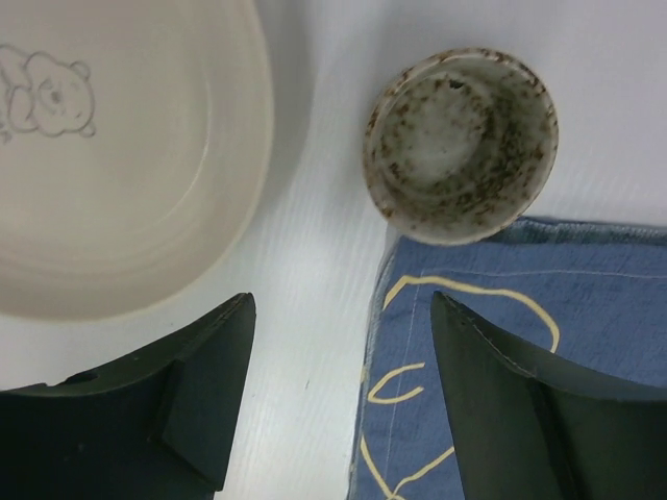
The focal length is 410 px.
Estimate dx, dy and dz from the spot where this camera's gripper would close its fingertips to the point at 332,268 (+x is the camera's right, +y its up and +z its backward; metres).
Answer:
(-0.004, 0.010, -0.058)

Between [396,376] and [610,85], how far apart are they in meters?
0.179

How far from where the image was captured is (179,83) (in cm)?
16.8

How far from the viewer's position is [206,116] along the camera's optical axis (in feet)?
0.572

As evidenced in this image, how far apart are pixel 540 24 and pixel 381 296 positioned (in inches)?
5.49

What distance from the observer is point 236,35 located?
161 millimetres

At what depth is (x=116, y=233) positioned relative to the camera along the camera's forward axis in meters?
0.197

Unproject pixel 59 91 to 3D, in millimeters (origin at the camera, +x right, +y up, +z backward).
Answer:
(-117, 67, -168)

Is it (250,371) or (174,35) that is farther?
(250,371)

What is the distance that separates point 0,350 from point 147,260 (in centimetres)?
10.9

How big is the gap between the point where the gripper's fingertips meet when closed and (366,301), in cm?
6.9

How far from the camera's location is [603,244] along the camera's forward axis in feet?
0.662

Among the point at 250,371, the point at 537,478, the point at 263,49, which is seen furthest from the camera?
the point at 250,371

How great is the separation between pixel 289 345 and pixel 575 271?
0.157 m

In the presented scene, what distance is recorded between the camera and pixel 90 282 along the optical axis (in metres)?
0.205

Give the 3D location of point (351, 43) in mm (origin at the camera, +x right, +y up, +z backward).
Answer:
(5, 84, -164)

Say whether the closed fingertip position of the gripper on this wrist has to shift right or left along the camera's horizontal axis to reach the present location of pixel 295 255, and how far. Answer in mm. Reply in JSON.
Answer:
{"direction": "left", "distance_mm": 23}

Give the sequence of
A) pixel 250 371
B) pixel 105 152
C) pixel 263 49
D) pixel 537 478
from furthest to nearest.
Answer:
pixel 250 371 → pixel 105 152 → pixel 263 49 → pixel 537 478

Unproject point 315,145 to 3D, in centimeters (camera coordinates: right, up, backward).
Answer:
(-1.1, 4.7, -18.1)

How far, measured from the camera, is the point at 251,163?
0.567 feet

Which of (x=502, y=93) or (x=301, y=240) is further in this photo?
(x=301, y=240)

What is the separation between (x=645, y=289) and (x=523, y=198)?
0.115 m

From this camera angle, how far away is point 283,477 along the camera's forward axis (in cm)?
27.5

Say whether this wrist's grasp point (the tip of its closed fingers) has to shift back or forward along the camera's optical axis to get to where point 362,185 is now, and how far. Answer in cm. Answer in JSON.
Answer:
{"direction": "forward", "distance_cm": 4.0}

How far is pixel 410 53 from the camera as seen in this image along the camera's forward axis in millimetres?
166

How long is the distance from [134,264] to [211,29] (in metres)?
0.117

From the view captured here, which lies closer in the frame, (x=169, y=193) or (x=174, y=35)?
(x=174, y=35)
